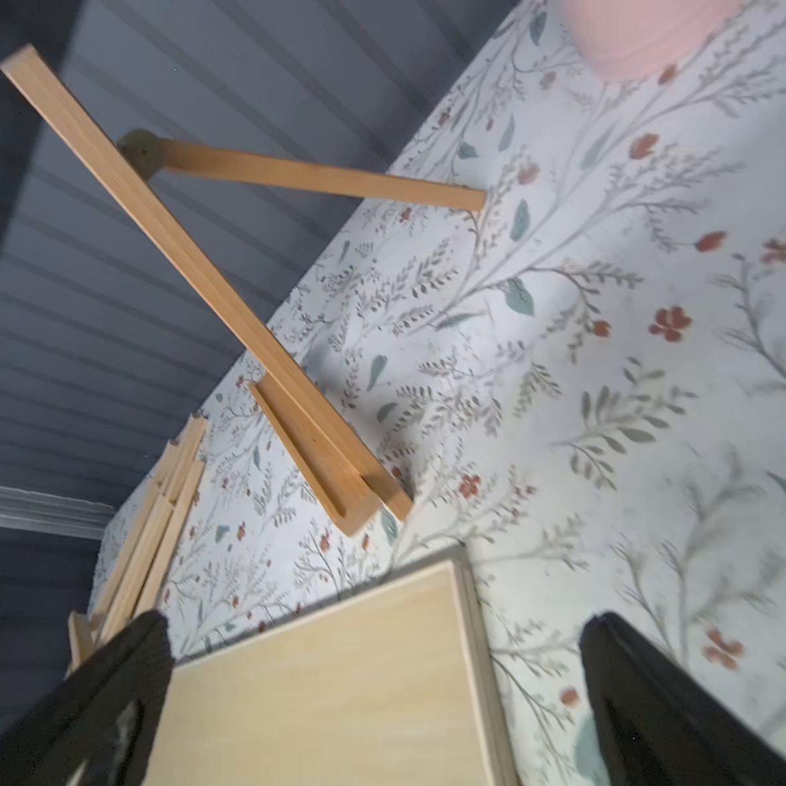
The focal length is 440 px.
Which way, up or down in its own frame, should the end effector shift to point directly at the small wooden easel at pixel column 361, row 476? down
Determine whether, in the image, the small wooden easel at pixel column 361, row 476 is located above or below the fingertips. above
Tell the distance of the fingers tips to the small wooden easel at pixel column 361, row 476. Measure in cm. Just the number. 16.4
